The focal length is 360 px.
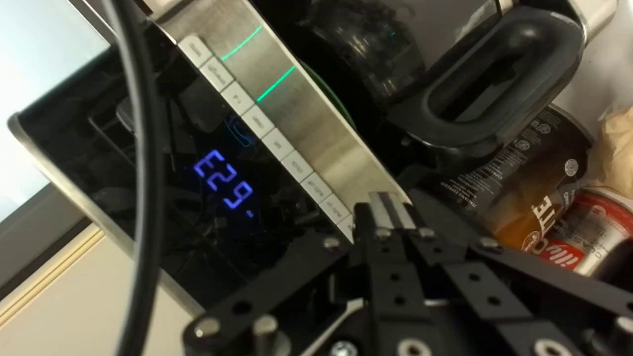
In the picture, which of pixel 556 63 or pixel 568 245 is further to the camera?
pixel 568 245

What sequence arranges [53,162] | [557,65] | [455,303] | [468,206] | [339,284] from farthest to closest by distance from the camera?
1. [468,206]
2. [557,65]
3. [53,162]
4. [339,284]
5. [455,303]

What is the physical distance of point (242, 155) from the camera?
19.8cm

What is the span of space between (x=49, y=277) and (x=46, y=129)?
384mm

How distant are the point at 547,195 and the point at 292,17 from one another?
1.034 feet

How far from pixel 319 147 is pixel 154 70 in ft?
0.314

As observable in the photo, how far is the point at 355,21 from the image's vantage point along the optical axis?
0.814ft

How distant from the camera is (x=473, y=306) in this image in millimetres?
88

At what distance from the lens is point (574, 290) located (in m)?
0.100

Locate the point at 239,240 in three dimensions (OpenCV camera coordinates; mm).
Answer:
(-43, 33, 198)

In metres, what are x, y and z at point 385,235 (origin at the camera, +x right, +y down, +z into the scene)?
(0.024, 0.020, 0.128)

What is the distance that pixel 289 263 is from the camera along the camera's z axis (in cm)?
11.2

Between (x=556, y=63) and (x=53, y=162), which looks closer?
(x=53, y=162)

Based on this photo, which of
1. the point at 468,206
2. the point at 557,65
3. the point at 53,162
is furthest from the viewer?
the point at 468,206

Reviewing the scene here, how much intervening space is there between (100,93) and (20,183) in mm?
462

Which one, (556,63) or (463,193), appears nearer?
(556,63)

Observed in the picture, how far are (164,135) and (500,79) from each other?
226 millimetres

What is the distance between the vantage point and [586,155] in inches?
15.10

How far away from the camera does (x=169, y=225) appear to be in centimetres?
18.8

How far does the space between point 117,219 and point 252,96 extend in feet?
0.305

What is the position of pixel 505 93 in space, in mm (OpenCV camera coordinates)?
(120, -55, 232)

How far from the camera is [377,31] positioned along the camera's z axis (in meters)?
0.248

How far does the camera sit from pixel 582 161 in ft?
1.265
